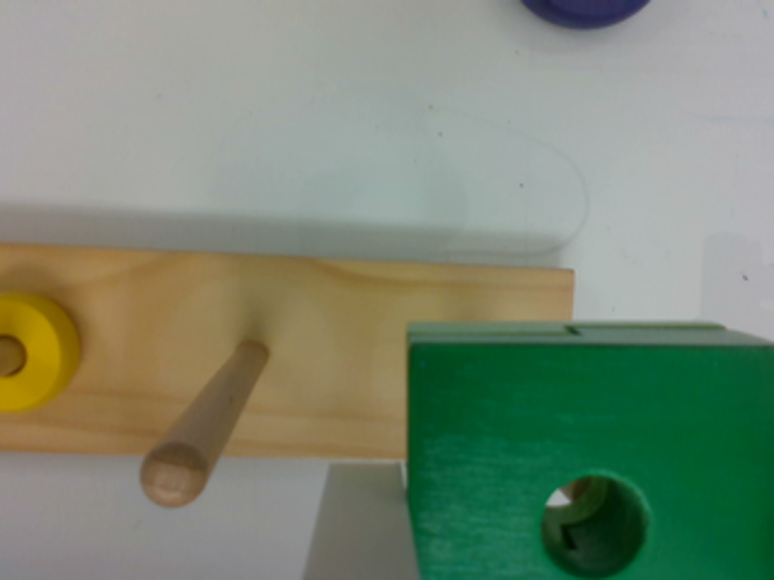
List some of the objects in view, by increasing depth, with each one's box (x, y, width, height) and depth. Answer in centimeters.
1. yellow ring: [0, 292, 80, 119], 29.0 cm
2. wooden peg board: [0, 246, 573, 213], 31.1 cm

